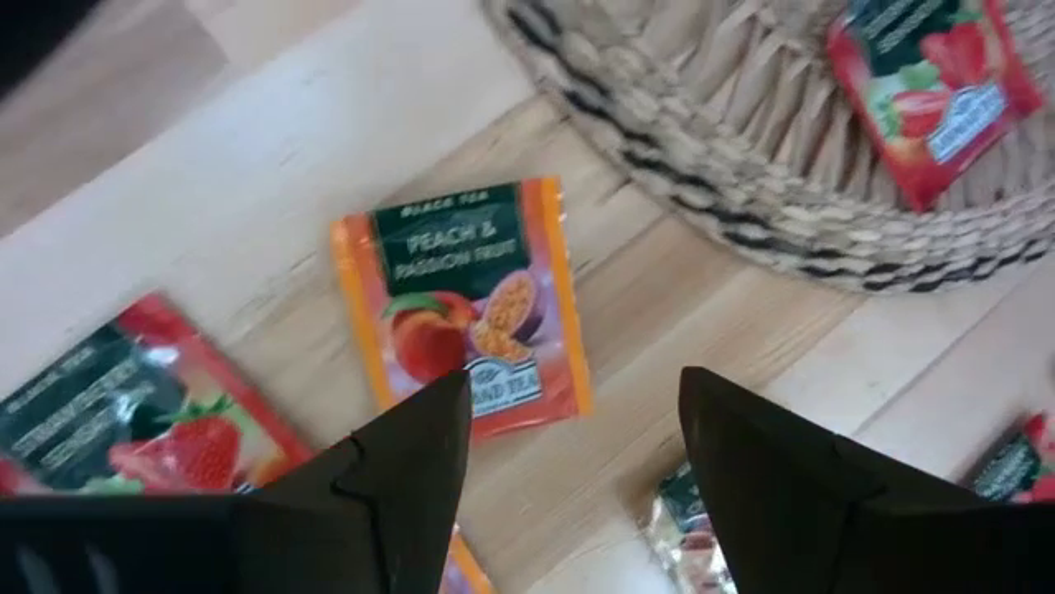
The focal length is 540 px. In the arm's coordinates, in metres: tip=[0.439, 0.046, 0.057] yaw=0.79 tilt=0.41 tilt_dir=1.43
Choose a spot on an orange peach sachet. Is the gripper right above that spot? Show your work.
Orange peach sachet: at (470, 306)
Spot straight below the gripper: (505, 346)
Error right in the picture: about -0.011 m
Error up in the picture: about 0.013 m
Picture right, in the arm's axes = (cos(yaw), sin(yaw)) = (cos(0.79), sin(0.79)) = (0.704, 0.710)
Picture up, in the arm's axes = (-sin(yaw), cos(yaw)) = (-0.710, 0.704)
Move = error right * picture right + error up * picture up = -0.011 * (0.704, 0.710) + 0.013 * (-0.710, 0.704) = (-0.017, 0.001) m
New position = tip + move = (0.439, 0.046) + (-0.017, 0.001) = (0.422, 0.047) m
Distance to move = sqrt((-0.017)^2 + 0.001^2) = 0.017 m
Lined up (within 0.02 m)? 0.017 < 0.02, so yes
